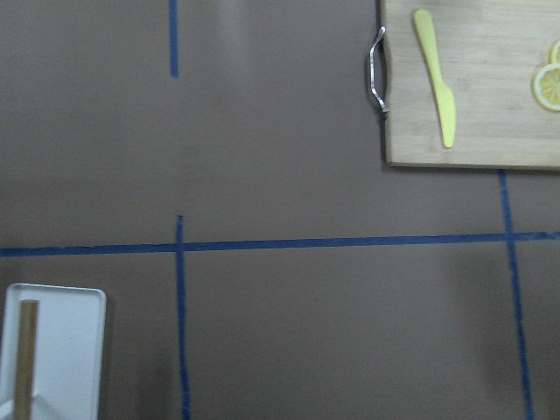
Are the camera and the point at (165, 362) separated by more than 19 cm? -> yes
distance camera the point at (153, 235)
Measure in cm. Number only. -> 47
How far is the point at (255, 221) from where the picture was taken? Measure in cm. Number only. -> 48
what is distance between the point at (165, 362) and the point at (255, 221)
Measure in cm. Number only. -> 19
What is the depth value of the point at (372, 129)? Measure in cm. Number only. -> 51
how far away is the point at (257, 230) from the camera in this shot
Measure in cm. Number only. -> 48
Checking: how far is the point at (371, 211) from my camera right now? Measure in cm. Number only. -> 50
